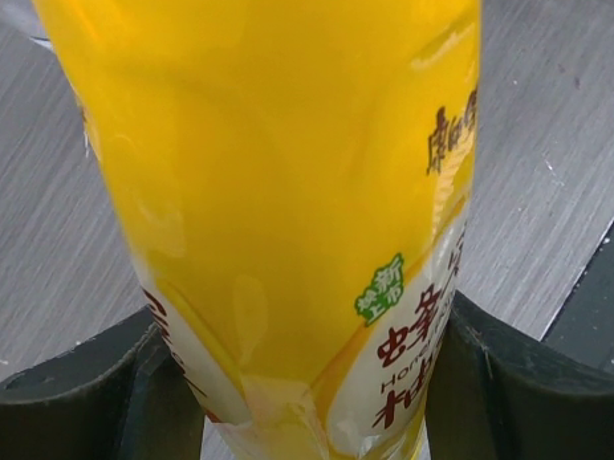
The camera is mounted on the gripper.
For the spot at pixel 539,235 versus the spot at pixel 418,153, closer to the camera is the spot at pixel 418,153.
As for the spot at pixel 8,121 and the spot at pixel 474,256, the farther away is the spot at pixel 8,121.
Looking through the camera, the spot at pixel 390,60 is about 51 millimetres away.
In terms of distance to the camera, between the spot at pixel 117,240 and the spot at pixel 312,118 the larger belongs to the spot at pixel 117,240.
